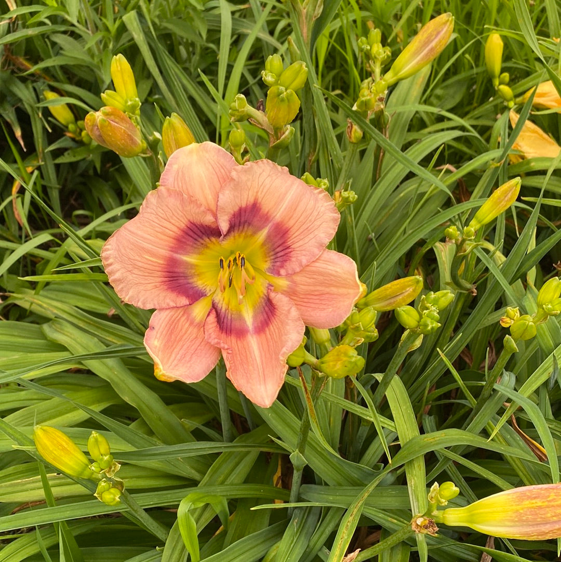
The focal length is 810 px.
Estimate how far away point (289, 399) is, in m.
0.511
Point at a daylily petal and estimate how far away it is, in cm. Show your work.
Location: (161, 252)
Edge pixels: (130, 303), (195, 200)
Size in pixels = √((195 − 130)² + (303 − 200)²) = 122 px
Actual size ≈ 6.0 cm
Depth = focal length × actual size / size in pixels = 810 × 6.0 / 122 = 39.8 cm
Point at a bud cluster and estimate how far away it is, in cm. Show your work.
Location: (275, 101)
Edge pixels: (269, 144), (296, 61)
Size in pixels = √((296 − 269)² + (144 − 61)²) = 87 px
Actual size ≈ 4.7 cm
Depth = focal length × actual size / size in pixels = 810 × 4.7 / 87 = 43.8 cm
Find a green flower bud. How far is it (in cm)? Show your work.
Location: (422, 49)
Edge pixels: (386, 84), (452, 16)
Size in pixels = √((452 − 386)² + (84 − 16)²) = 95 px
Actual size ≈ 6.0 cm
Depth = focal length × actual size / size in pixels = 810 × 6.0 / 95 = 51.2 cm
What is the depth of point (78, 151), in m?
0.686
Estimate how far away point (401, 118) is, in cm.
63.2
